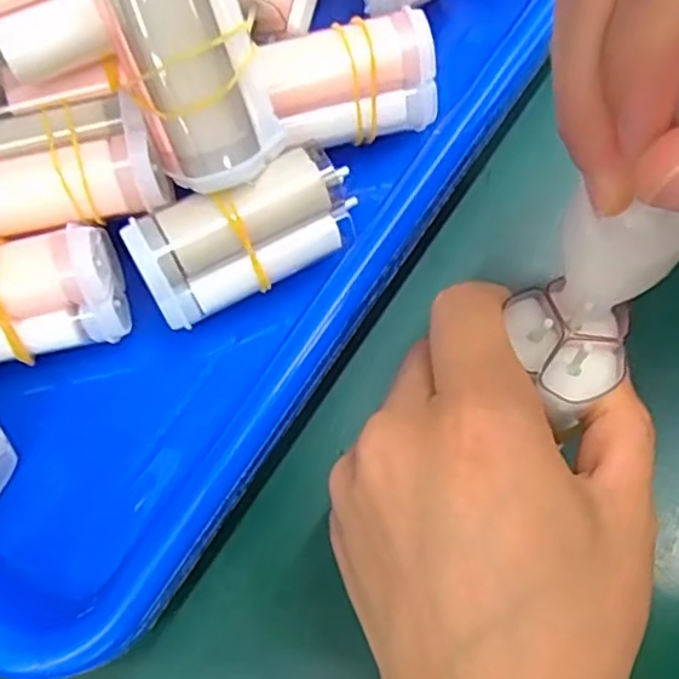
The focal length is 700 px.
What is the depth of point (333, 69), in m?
0.21
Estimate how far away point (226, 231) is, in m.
0.20
